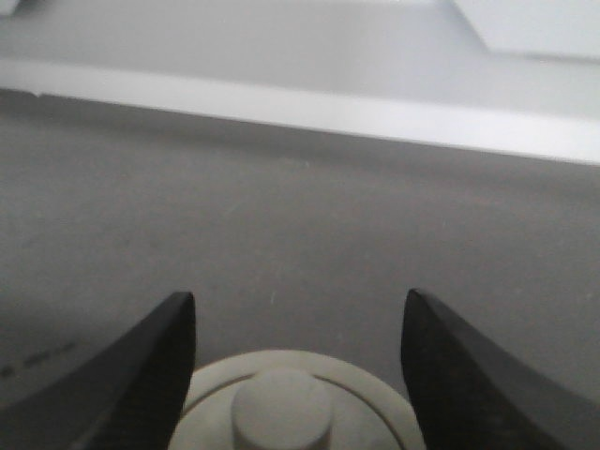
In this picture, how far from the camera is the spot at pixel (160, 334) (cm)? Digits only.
9.3
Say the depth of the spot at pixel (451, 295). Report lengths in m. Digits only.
0.315
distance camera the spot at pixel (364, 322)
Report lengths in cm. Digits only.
28.5
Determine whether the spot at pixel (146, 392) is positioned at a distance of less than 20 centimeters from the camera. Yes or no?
yes
